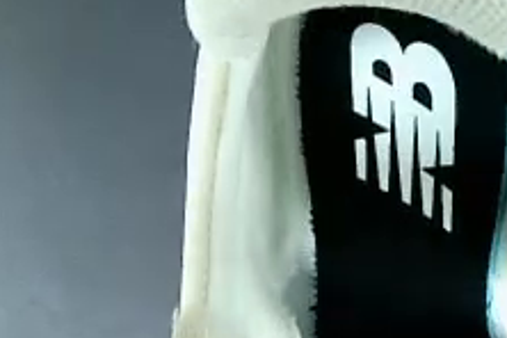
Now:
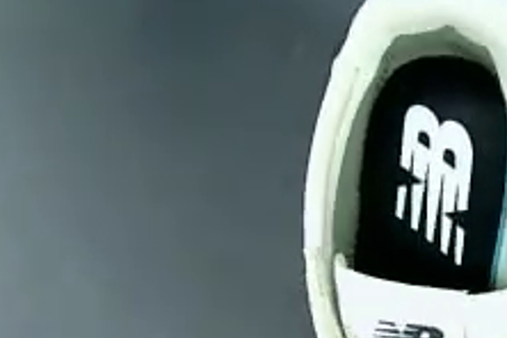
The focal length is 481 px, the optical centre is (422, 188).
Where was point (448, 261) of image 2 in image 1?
[435, 227]
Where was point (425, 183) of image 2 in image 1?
[392, 131]
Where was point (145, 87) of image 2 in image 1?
[40, 40]
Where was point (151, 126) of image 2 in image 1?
[57, 84]
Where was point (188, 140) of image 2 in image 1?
[99, 91]
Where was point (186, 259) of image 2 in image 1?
[132, 225]
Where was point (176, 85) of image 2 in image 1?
[72, 28]
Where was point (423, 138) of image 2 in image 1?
[381, 69]
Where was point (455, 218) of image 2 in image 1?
[438, 174]
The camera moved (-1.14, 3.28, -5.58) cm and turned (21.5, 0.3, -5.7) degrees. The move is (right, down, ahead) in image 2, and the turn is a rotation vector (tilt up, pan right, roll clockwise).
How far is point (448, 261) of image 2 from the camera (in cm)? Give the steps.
Same point in image 1: (435, 227)
Lens distortion: small
Corrected for the turn = (435, 227) rotated by (-21.5, -0.3, 5.7) degrees = (420, 425)
Shift in y = 425 - 261 = 164 px
Pixels from centre = 425 - 188 = 237 px
Depth = (focal length * move down - pixels from centre * move ahead) / shift = (481 * 3.28 - 237 * (-5.58)) / 164 = (1577.68 - (-1322.46)) / 164 = 2900.14 / 164 = 17.7 cm
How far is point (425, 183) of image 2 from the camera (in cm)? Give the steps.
Same point in image 1: (392, 131)
Lens distortion: small
Corrected for the turn = (392, 131) rotated by (-21.5, -0.3, 5.7) degrees = (385, 311)
Shift in y = 311 - 183 = 128 px
Pixels from centre = 311 - 188 = 123 px
Depth = (focal length * move down - pixels from centre * move ahead) / shift = (481 * 3.28 - 123 * (-5.58)) / 128 = (1577.68 - (-686.34)) / 128 = 2264.02 / 128 = 17.7 cm
